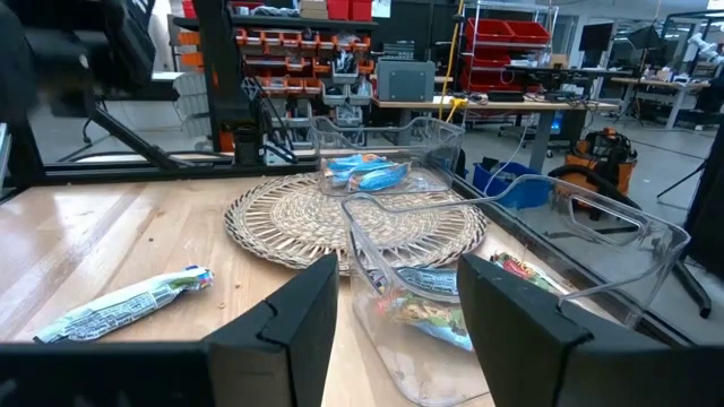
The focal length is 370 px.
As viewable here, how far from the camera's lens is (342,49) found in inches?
89.29

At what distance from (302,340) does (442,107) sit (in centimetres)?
251.8

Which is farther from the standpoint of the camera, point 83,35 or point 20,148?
point 20,148

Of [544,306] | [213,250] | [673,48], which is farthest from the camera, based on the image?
[673,48]

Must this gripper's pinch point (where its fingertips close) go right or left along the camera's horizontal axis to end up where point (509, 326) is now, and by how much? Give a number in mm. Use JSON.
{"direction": "right", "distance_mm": 20}

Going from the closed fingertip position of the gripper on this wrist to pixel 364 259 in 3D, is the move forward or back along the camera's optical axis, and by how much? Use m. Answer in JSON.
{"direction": "forward", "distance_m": 0.189}

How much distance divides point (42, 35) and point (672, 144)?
6.103m

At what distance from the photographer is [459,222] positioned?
53.1 cm

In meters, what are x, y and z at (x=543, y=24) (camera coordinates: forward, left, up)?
(4.835, -2.385, 2.415)

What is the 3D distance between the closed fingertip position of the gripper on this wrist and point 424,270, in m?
0.269

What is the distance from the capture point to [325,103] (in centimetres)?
230.2

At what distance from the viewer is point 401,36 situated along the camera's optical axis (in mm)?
4761

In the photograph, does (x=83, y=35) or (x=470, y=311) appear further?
(x=83, y=35)

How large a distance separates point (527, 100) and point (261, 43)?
82.03 inches

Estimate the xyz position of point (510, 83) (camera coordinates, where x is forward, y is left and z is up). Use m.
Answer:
(3.961, -1.589, 1.330)

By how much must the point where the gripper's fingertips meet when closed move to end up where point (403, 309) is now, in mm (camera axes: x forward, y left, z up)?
(179, -20, -63)

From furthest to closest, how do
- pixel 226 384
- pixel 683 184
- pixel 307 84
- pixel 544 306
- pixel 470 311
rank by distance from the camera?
pixel 683 184
pixel 307 84
pixel 470 311
pixel 544 306
pixel 226 384

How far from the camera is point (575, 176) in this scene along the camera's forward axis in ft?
8.876

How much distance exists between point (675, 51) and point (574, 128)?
267.1 centimetres

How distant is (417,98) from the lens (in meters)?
2.444

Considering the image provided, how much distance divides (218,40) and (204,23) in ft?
0.098

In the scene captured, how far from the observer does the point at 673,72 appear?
4.656 m

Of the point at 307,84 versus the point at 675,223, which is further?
the point at 675,223

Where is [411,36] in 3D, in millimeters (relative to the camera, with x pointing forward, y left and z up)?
(4772, -610, 2208)

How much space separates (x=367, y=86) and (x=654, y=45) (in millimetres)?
4407

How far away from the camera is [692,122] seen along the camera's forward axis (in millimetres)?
5134

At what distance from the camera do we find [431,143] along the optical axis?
721mm
